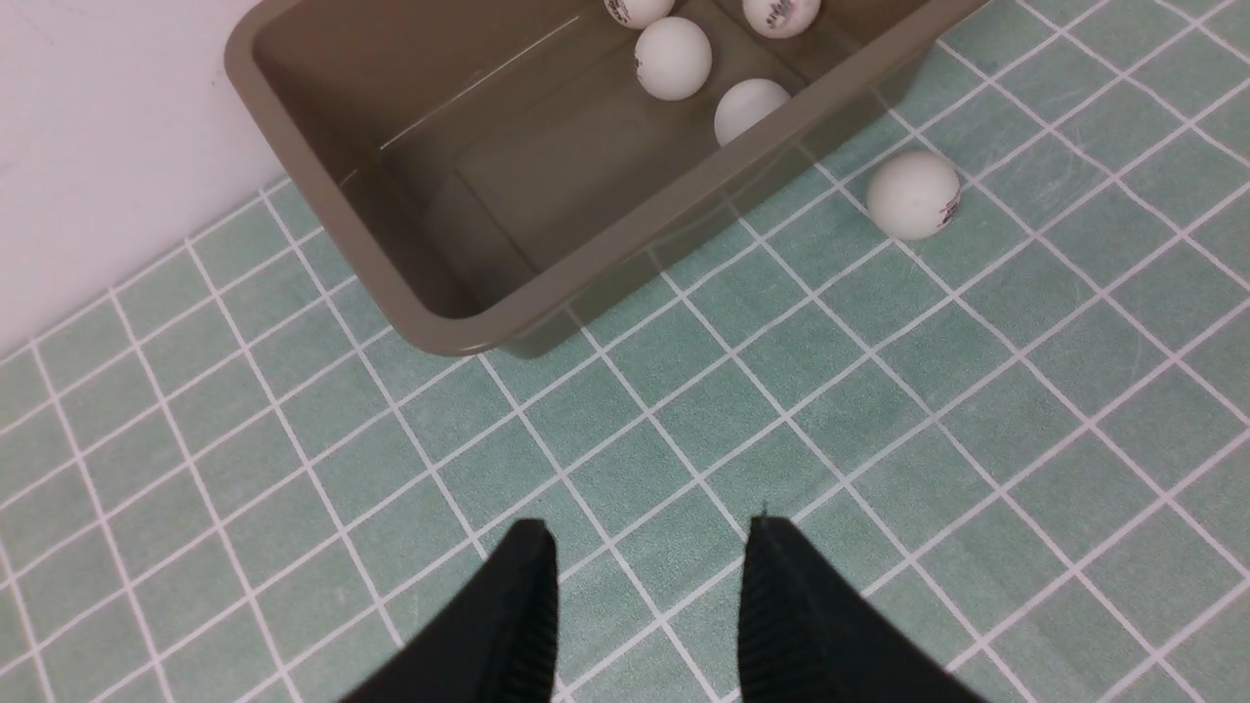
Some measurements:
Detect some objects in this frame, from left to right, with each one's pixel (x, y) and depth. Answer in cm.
- brown plastic bin: [492, 173], 47.3 cm
- white ball: [673, 57], 44.4 cm
- white ball: [749, 101], 41.8 cm
- white ball: [914, 194], 39.0 cm

